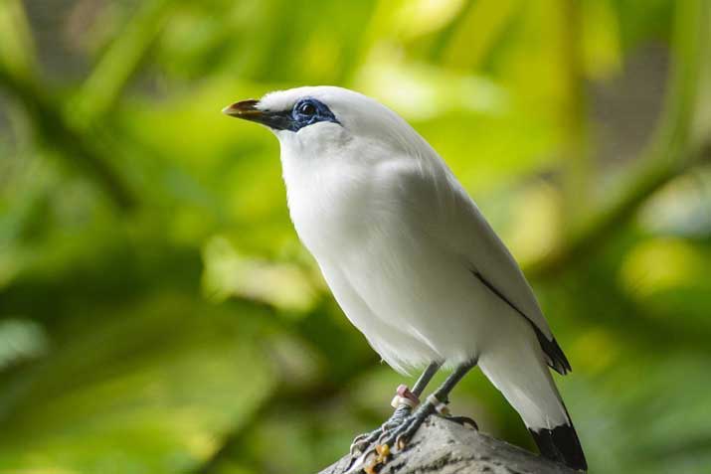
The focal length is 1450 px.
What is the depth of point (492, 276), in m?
0.668
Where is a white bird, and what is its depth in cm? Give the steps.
Pixel: (414, 259)
Edge pixels: (285, 92), (575, 468)
Apparent span = √((575 - 285)² + (468 - 92)²) = 475 px
Physical span ≈ 21.5 cm
Depth = focal length × physical span / apparent span = 1450 × 21.5 / 475 = 65.6 cm
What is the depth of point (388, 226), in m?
0.642
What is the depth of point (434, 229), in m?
0.654
